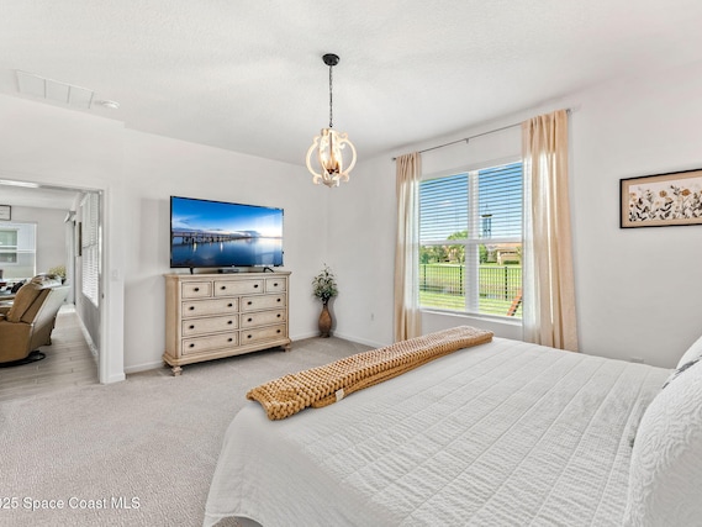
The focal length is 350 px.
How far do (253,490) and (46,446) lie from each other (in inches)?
81.8

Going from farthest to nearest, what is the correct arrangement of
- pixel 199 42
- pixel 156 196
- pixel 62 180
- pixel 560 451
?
pixel 156 196 → pixel 62 180 → pixel 199 42 → pixel 560 451

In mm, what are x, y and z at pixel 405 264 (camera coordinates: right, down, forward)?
(695, 15, 4353)

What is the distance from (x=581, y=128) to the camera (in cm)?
297

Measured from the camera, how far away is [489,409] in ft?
4.54

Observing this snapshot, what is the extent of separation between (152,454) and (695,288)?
393 centimetres

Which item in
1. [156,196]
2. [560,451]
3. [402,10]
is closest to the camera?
[560,451]

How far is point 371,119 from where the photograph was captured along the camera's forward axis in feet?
11.7

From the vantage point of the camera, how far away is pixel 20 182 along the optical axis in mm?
3318

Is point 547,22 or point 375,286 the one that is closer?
point 547,22

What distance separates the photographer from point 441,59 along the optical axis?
2.49 metres

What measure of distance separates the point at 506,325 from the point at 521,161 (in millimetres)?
1664

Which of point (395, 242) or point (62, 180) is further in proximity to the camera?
point (395, 242)

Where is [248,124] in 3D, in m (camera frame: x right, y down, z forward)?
(-1.07, -1.48, 3.75)

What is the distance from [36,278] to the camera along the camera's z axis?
6114 millimetres

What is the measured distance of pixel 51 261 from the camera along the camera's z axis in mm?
9329

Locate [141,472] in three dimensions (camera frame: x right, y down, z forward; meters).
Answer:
(-1.22, 1.22, 2.10)

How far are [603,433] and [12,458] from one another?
3228 millimetres

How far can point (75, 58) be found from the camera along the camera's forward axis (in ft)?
8.51

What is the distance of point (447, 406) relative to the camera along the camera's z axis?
141 cm

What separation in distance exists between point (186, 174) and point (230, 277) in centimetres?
137

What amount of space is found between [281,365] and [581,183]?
3.59m

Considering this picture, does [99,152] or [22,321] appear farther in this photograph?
[22,321]
